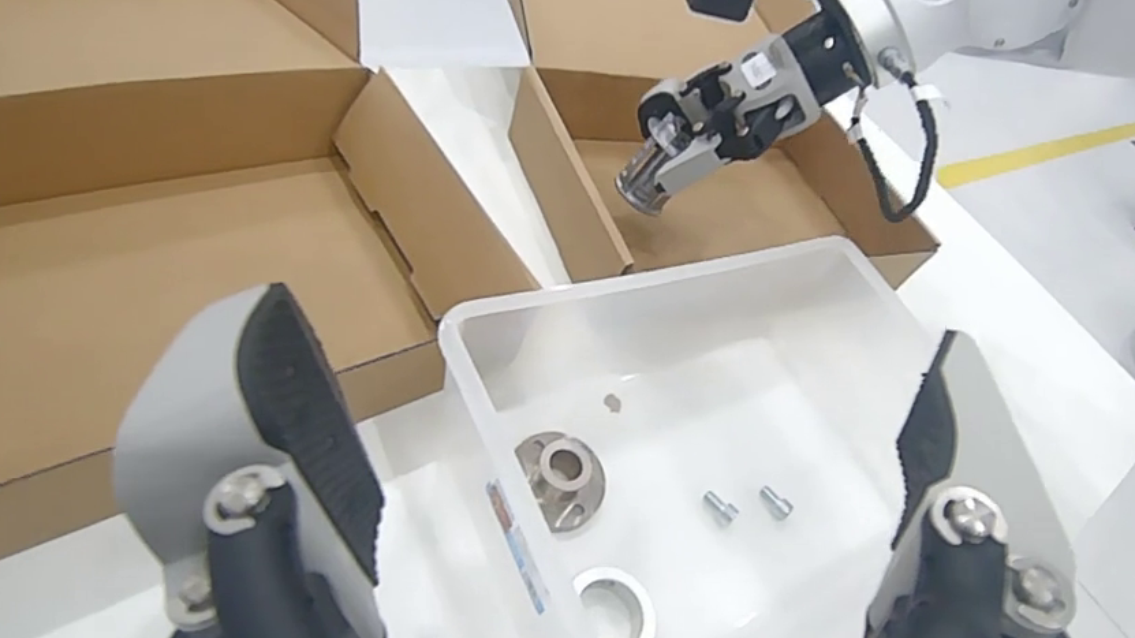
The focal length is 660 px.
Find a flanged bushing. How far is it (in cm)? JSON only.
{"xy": [560, 476], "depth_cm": 37.5}
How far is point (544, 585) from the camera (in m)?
0.26
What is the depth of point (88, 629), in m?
0.27
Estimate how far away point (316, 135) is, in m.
0.45
